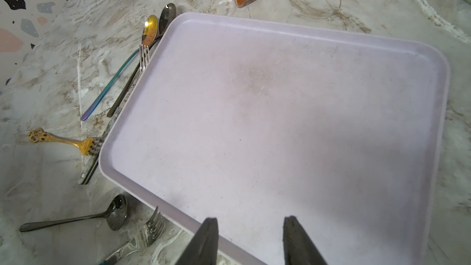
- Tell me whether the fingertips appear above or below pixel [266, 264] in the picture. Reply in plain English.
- In the picture, the fingertips are above pixel [266, 264].
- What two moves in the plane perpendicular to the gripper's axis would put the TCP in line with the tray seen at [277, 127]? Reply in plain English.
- Move the gripper 3.0 centimetres to the right and 2.1 centimetres down.
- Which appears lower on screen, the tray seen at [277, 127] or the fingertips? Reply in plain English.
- In the picture, the fingertips appear lower than the tray seen at [277, 127].
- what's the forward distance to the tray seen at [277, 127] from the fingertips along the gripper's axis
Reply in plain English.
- Something like 13.7 centimetres.
